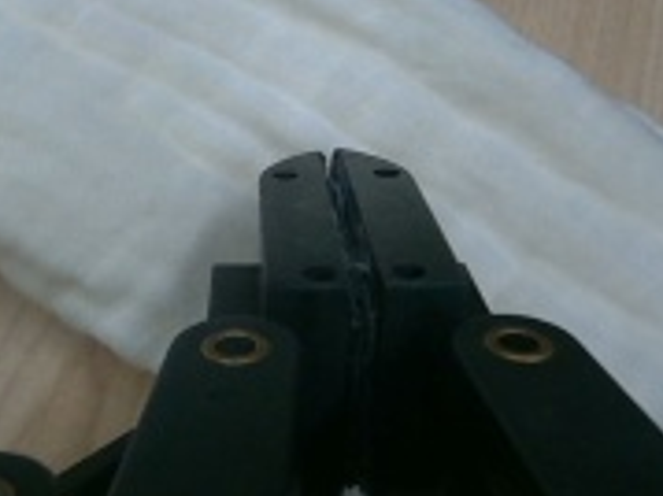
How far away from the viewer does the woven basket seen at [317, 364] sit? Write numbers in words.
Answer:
Not found.
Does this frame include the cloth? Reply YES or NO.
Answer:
YES.
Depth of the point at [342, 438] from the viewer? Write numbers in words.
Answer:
Eight centimetres.
